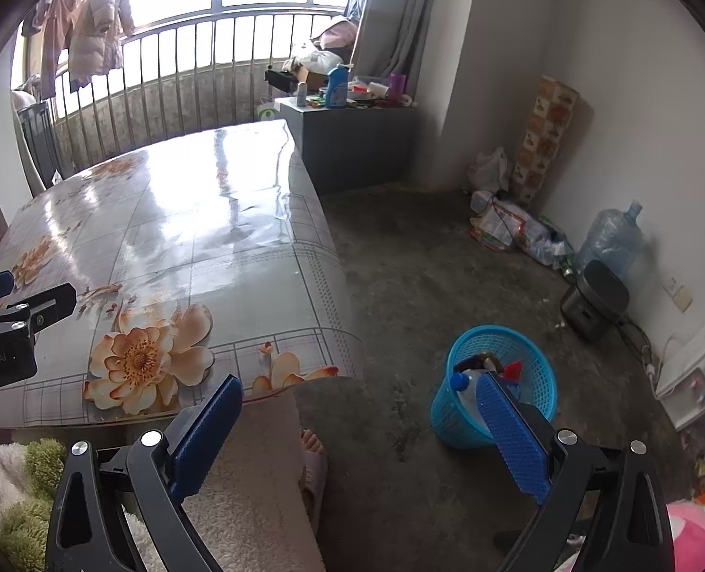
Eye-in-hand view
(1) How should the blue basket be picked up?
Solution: Grip it gently by the rim and keep it upright so that its contents don't spill.
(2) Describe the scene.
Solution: A room with a bare, dark floor has a table covered by a shiny floral cloth beside a barred window. A blue basket with items in it stands on the floor, and a large clear water jug and some bags sit along the wall. Clothes hang near the window, and a cabinet in the corner is piled with household items.
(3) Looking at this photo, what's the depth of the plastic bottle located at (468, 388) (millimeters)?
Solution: 492 millimetres.
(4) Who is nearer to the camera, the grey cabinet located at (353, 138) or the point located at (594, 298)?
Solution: The point located at (594, 298).
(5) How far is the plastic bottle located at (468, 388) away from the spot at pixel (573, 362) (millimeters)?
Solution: 577 millimetres.
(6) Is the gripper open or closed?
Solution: Wide open
